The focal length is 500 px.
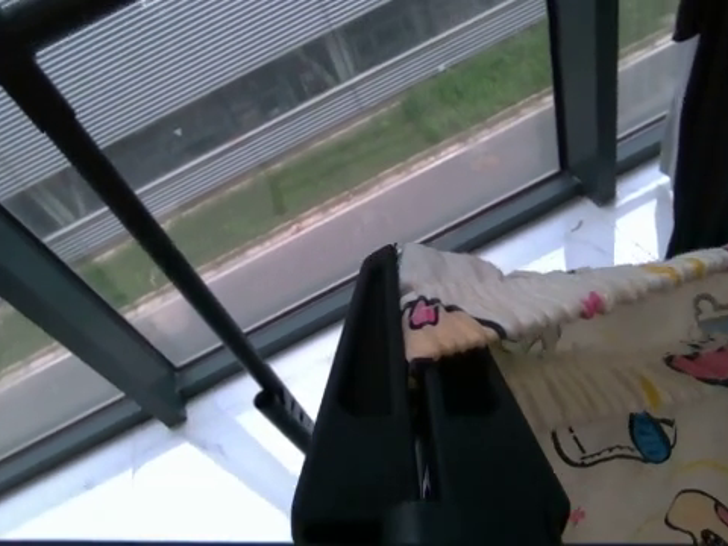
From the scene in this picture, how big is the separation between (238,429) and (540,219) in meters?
0.868

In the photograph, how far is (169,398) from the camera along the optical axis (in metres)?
1.129

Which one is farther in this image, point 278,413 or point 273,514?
point 273,514

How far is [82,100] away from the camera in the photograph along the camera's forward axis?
0.887m

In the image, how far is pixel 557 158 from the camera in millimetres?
1252

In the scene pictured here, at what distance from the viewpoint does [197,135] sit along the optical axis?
38.68 inches

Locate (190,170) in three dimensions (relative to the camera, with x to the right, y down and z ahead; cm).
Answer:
(-35.9, -21.1, 101.7)

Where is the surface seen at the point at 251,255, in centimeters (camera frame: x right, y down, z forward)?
(-26.7, -4.0, 116.6)

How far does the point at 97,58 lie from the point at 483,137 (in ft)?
2.661

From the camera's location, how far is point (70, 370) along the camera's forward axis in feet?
3.810

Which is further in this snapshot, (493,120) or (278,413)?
(493,120)

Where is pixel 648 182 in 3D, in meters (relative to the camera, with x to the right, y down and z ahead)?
(0.685, -0.217, 1.201)

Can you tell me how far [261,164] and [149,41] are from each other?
30.6 cm

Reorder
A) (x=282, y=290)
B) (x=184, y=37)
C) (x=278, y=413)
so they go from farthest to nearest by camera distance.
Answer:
(x=282, y=290)
(x=184, y=37)
(x=278, y=413)

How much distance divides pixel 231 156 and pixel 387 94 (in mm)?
352

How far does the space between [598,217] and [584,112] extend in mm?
242

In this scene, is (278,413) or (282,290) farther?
(282,290)

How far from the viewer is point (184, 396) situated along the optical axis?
1.181m

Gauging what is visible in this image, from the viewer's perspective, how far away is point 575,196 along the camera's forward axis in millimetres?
1228

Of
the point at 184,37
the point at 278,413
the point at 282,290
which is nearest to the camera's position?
the point at 278,413

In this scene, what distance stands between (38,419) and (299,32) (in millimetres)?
1111

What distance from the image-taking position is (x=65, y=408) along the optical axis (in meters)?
1.216

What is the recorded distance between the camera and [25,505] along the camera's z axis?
1.151 m
